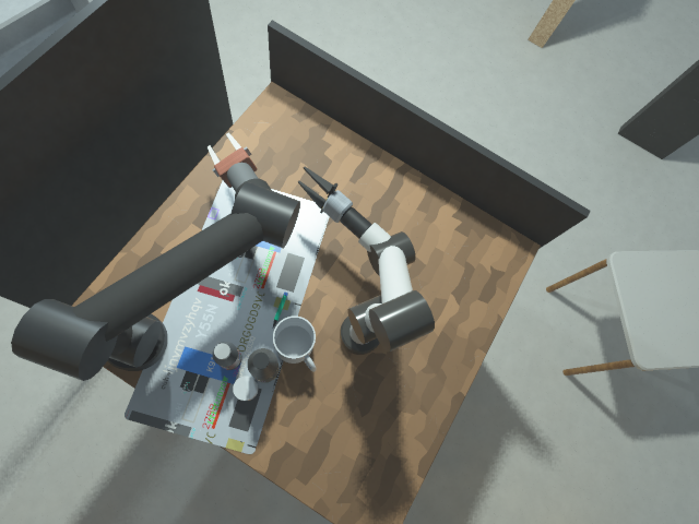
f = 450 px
- Work out how far the cylinder near (245, 388) is from the camera's viewpoint. Roughly is fine.
- roughly 37 inches
- Work out how far the bottle near (263, 365) is from the camera's viewpoint. Roughly is fine.
- roughly 33 inches
- Work out how far the mug near (295, 341) is from the camera's viewpoint. Roughly is fine.
- roughly 40 inches
- Work out how far the spot at pixel (694, 522) is from the camera's viewpoint. Roughly is fine.
- roughly 73 inches
- Work out how far the spot at pixel (261, 329) is from the camera's viewpoint. Roughly is fine.
- roughly 40 inches
- Work out how far the spot at pixel (222, 352) is from the camera's viewpoint. Roughly is fine.
- roughly 34 inches
